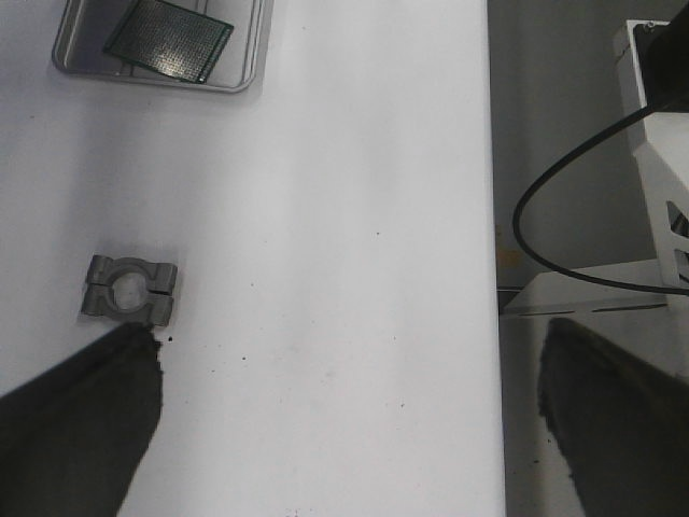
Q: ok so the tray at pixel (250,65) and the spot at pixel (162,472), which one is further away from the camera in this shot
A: The tray at pixel (250,65) is the more distant one.
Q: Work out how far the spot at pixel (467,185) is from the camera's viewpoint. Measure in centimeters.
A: Depth: 38.0 cm.
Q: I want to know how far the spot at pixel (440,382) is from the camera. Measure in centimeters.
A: About 33.6 cm.
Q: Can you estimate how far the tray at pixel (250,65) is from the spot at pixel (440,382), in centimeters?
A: They're about 26.5 cm apart.
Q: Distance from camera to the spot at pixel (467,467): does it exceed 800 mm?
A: no
